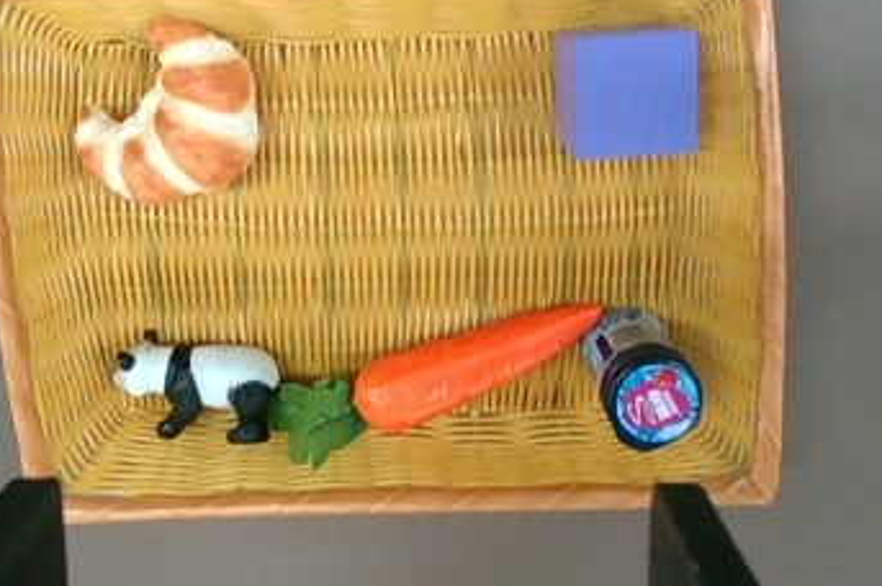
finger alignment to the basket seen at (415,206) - 0.3 inches to the right, 0.2 inches up
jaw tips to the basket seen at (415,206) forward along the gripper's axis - 15.4 inches
